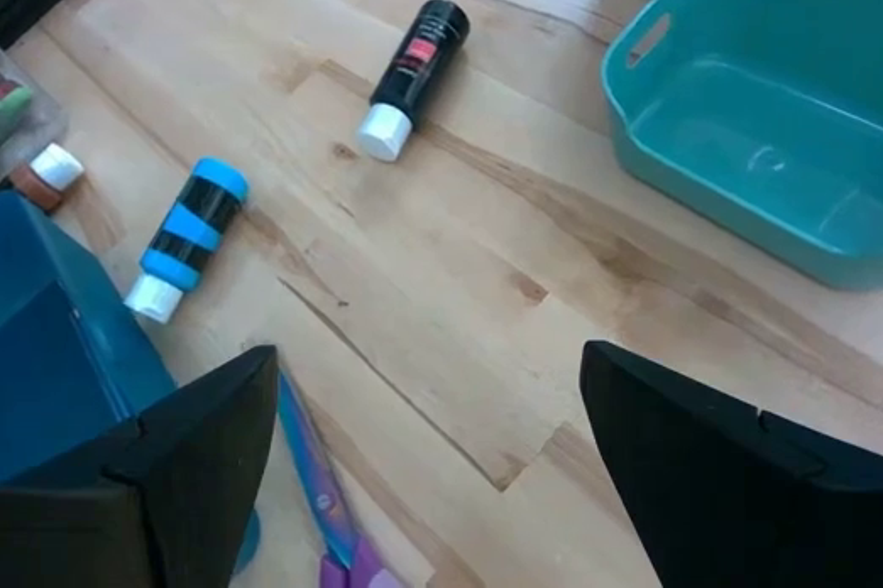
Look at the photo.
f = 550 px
Estimate the physical length of the blue paint bottle near <210, 200> from the picture. Report lengths in inches.
roughly 3.9 in

Need to know the nearer one: the blue paint bottle near <210, 200> or the purple scissors near <334, 519>.
the purple scissors

